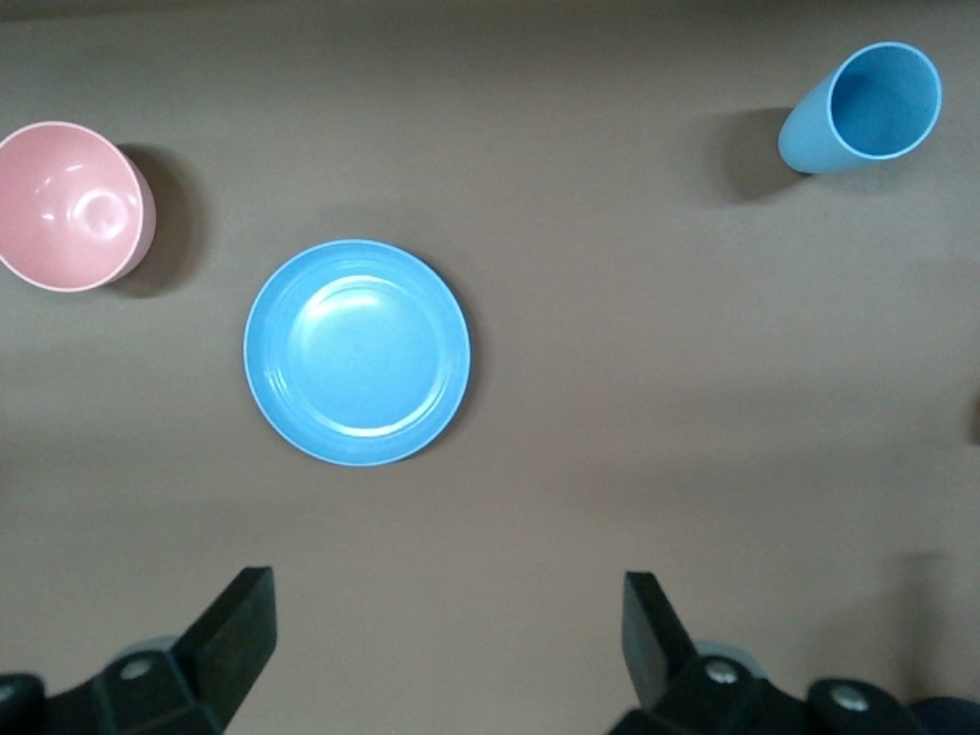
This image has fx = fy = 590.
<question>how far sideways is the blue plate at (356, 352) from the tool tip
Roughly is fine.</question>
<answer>left 111 millimetres</answer>
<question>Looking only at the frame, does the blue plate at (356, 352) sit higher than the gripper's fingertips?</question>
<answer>yes</answer>
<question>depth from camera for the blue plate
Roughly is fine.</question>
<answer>538 millimetres</answer>
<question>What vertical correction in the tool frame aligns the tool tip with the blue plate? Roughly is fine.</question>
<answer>up 31 millimetres</answer>
